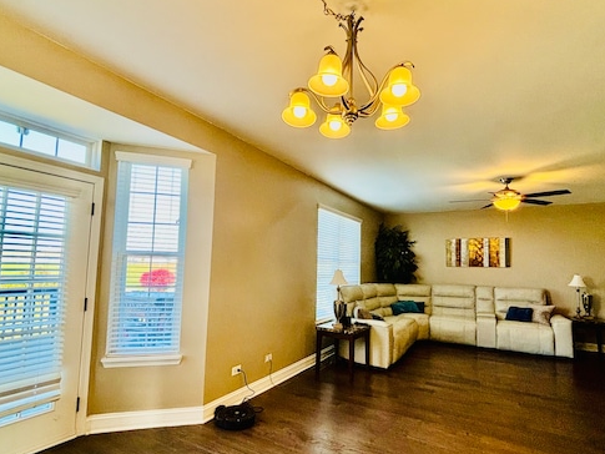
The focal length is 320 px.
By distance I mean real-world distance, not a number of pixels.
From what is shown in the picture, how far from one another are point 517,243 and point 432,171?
344cm

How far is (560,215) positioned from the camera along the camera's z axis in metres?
5.88

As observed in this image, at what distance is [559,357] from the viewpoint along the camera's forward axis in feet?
16.2

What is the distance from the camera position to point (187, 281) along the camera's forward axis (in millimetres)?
2940

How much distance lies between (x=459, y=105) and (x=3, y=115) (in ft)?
11.1

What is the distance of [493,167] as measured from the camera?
3928mm

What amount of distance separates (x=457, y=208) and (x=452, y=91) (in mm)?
4786

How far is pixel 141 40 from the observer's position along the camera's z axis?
2.00 metres

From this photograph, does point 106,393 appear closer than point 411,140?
Yes

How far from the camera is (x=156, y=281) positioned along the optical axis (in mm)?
2866

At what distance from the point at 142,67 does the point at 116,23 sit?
17.0 inches

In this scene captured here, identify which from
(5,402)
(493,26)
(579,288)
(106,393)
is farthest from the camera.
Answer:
(579,288)

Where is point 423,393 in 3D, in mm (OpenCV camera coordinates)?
(1380, 1897, 3490)

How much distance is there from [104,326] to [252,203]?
5.80ft

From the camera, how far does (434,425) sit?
2.75 meters

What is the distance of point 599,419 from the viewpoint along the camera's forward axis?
2.85 meters

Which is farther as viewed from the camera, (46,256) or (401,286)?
(401,286)

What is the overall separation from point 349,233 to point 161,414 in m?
4.11

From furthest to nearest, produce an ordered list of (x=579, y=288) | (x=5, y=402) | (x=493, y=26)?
(x=579, y=288) → (x=5, y=402) → (x=493, y=26)

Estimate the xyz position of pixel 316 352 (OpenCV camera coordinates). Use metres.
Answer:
(0.20, 1.71, 4.26)

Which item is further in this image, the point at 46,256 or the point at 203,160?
the point at 203,160

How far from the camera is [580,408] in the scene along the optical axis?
3.09 meters

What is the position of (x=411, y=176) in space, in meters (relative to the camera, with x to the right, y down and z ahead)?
(1.52, -0.69, 4.42)
